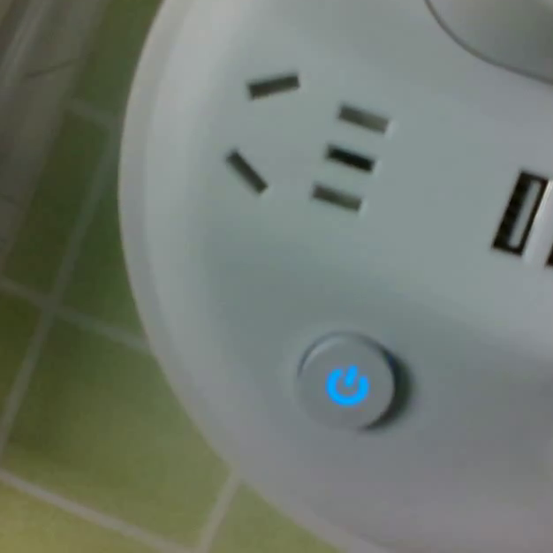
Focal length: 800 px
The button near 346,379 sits 12.5 centimetres from the camera.
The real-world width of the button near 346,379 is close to 1.5 centimetres.
